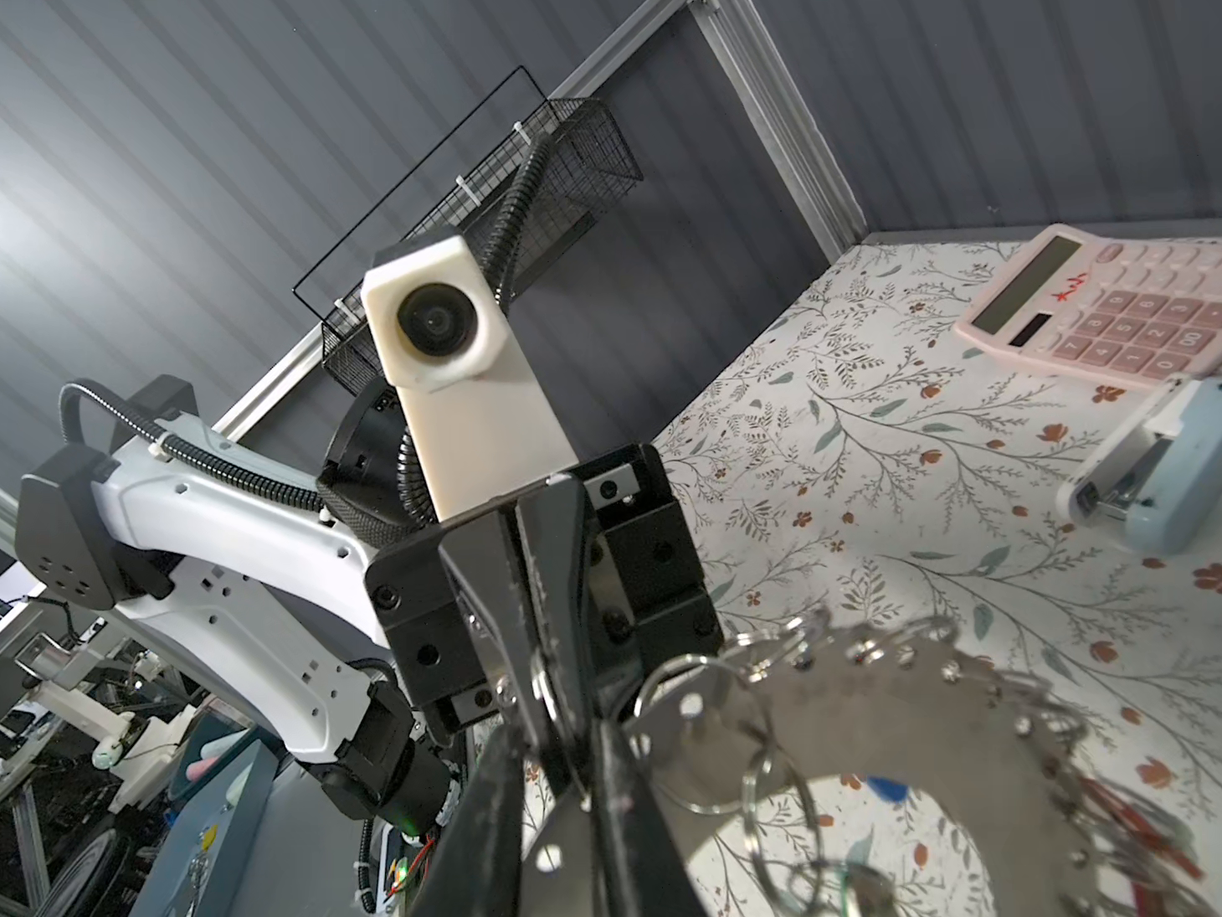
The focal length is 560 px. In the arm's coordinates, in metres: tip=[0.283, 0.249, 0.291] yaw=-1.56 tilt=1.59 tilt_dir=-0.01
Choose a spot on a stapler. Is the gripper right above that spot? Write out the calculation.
Stapler: pixel (1147, 490)
Spot straight below the gripper: (561, 762)
Offset right in the image: about 0.209 m
Offset up in the image: about 0.188 m
Image right, in the arm's axes = (cos(yaw), sin(yaw)) = (cos(-1.56), sin(-1.56)) = (0.011, -1.000)
Image up, in the arm's axes = (-sin(yaw), cos(yaw)) = (1.000, 0.011)
Move = offset right * image right + offset up * image up = 0.209 * (0.011, -1.000) + 0.188 * (1.000, 0.011) = (0.190, -0.207) m
Goal = tip + move = (0.283, 0.249) + (0.190, -0.207) = (0.473, 0.042) m
Distance to move = sqrt(0.190^2 + (-0.207)^2) = 0.281 m
Lined up (within 0.02 m)? 0.281 >= 0.02, so no
